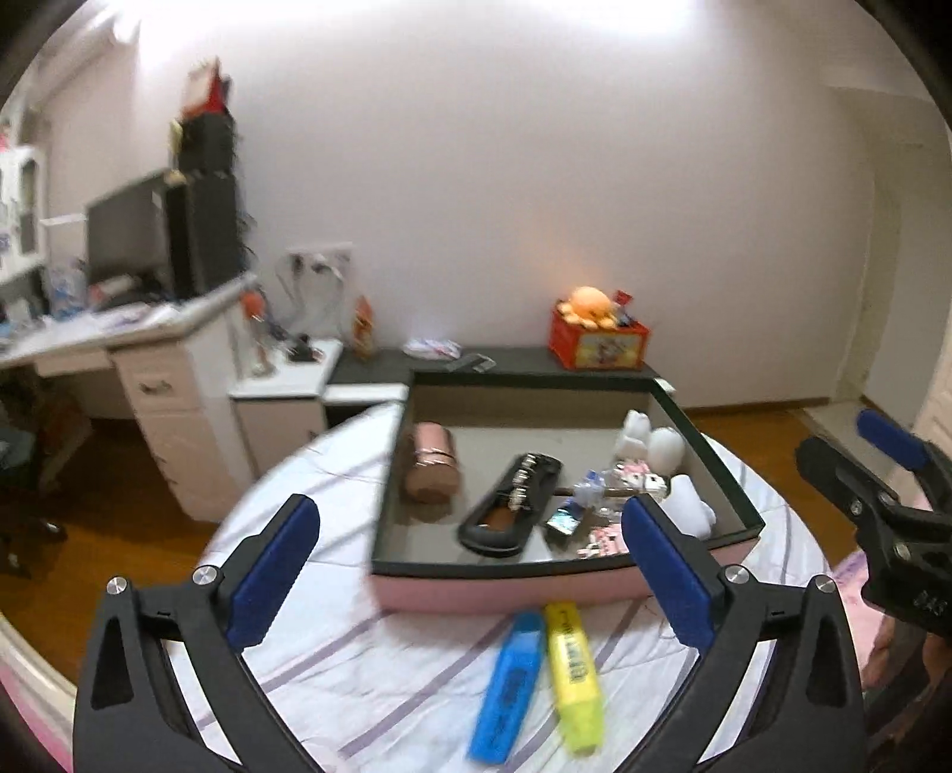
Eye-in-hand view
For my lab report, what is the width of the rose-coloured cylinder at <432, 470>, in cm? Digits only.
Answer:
3.6
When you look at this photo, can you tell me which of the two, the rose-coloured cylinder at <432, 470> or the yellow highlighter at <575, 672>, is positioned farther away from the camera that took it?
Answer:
rose-coloured cylinder
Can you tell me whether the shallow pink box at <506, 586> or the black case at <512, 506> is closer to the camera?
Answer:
shallow pink box
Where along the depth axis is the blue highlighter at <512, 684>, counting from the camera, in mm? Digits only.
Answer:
150
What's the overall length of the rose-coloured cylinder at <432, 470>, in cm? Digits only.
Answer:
6.7
